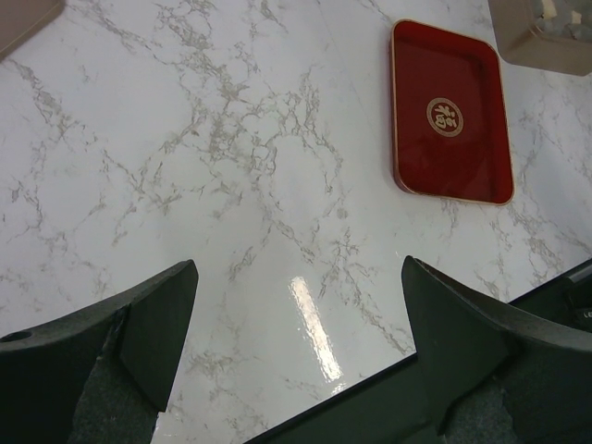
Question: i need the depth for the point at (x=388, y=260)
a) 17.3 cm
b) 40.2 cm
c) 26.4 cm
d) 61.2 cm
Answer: b

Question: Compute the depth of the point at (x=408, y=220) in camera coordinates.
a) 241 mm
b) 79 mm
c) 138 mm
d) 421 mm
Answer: d

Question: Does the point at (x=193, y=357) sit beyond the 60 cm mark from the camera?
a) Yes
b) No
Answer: b

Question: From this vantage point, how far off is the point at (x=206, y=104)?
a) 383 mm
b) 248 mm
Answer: a

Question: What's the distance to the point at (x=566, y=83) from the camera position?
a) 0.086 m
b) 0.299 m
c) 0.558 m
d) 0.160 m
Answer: c

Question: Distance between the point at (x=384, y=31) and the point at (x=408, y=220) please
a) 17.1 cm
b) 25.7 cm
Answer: b

